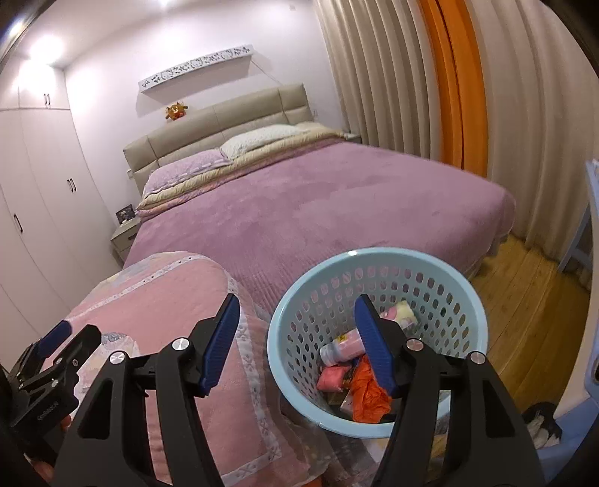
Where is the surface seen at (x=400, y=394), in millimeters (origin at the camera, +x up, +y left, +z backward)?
(-53, -35, -62)

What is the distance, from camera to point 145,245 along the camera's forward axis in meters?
1.030

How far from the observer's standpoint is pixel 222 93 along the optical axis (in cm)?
182.1

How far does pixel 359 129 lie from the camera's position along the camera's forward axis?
218.7cm

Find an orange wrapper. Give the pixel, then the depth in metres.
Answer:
[369, 395], 0.258 metres

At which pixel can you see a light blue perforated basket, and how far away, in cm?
[299, 299], 31.8 cm

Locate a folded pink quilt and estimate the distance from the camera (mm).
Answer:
(168, 299), 323 mm

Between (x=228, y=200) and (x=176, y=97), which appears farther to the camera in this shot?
(x=176, y=97)

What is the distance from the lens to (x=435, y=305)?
297 millimetres

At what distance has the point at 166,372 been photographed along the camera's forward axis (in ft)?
0.204

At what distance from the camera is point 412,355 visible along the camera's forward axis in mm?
70

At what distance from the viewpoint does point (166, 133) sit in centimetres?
164.6

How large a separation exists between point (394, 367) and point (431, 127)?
181.5 cm

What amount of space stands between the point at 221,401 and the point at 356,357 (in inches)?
9.74

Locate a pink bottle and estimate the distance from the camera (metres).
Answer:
(343, 346), 0.341 metres

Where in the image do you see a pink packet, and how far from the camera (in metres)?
(331, 377), 0.338 metres

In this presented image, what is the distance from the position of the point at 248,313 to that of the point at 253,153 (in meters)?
1.494

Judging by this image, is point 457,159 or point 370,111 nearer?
point 457,159

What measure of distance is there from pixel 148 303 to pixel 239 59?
240.1 cm

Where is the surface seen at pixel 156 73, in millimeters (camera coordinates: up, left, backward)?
(1585, 1331, -1388)

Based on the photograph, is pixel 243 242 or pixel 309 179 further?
pixel 309 179

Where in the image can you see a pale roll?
(403,314)

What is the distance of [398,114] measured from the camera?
1.599m
